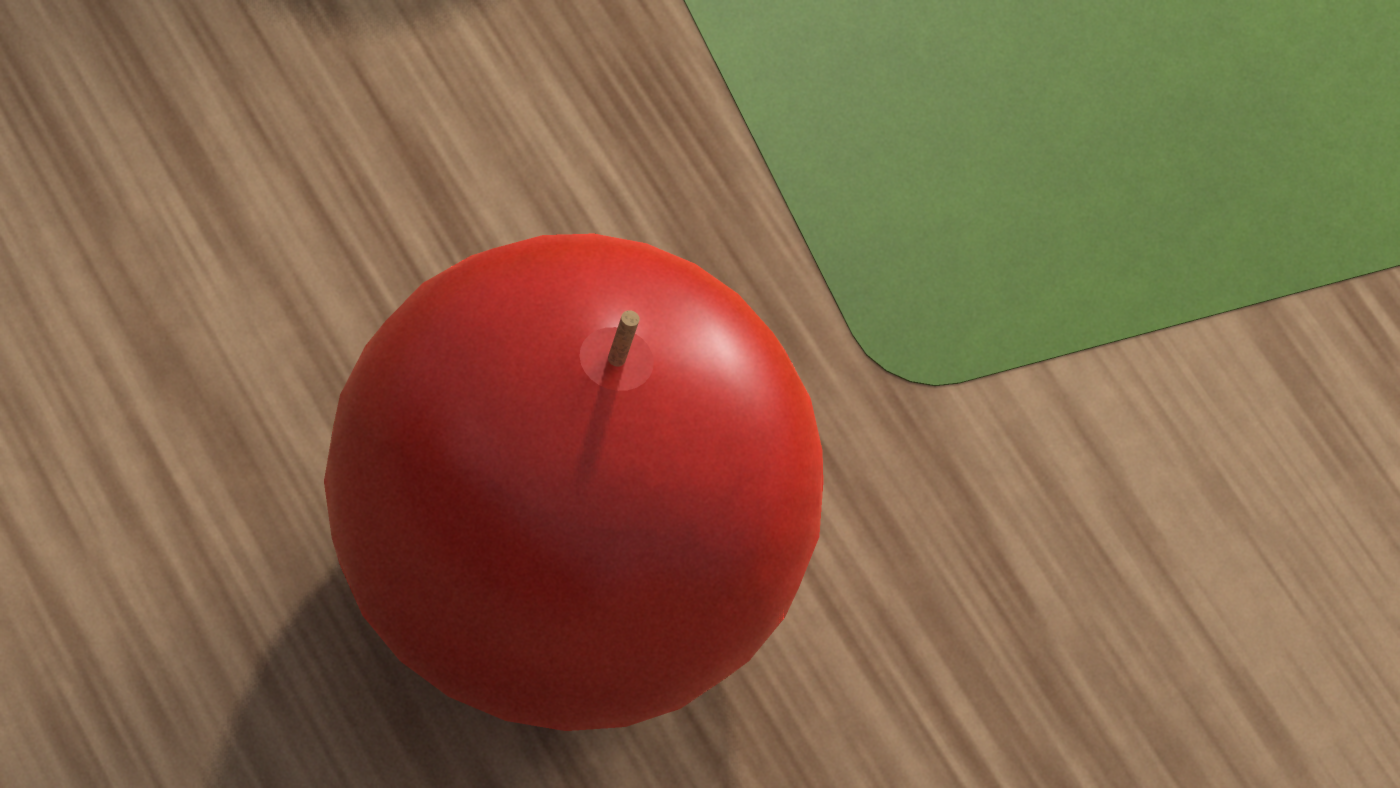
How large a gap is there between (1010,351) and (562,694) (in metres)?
0.124

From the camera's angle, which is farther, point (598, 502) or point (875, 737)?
point (875, 737)

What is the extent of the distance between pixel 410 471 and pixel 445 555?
13 mm

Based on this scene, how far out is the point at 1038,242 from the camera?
58.3 centimetres

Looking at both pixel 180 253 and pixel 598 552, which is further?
pixel 180 253

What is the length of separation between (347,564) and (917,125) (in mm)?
152

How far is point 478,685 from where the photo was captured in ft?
1.582

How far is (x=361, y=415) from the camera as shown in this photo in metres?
0.482

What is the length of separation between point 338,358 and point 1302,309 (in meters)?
0.165

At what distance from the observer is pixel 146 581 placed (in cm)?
51.5

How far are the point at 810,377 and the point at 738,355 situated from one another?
0.256 ft

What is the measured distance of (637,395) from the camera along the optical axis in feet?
1.544

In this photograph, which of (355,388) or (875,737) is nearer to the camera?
(355,388)

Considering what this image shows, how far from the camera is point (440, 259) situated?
55.7 centimetres

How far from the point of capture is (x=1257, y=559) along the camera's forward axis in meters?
0.558

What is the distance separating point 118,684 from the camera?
50.5 cm

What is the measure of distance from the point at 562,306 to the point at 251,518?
7.5cm

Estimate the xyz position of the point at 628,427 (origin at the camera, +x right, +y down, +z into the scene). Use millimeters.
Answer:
(-10, 5, 469)

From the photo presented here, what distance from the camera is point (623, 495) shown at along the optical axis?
1.530 feet

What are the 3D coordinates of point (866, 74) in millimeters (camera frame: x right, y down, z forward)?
(29, -55, 595)

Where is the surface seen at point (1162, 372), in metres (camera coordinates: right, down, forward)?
(0.077, -0.004, 0.574)
